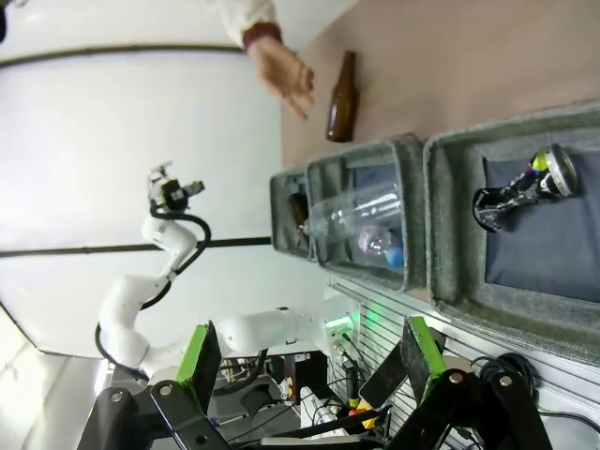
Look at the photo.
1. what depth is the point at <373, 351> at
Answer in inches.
Around 35.9 inches
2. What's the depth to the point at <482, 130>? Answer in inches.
Around 12.3 inches
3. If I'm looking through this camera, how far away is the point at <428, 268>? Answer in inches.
Around 15.9 inches
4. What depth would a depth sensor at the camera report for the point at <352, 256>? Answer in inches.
Around 27.7 inches
